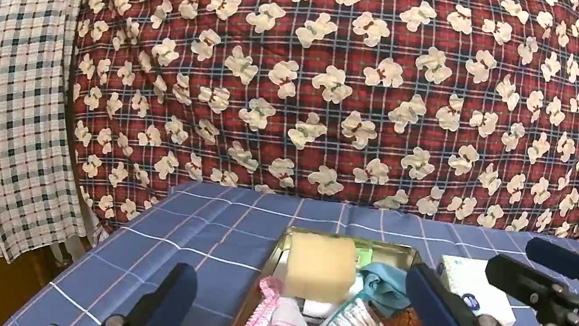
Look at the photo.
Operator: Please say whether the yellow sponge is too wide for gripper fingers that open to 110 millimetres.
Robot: Nope.
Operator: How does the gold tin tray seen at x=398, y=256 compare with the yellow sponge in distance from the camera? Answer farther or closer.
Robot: Farther.
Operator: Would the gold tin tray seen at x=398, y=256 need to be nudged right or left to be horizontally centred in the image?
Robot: Left.
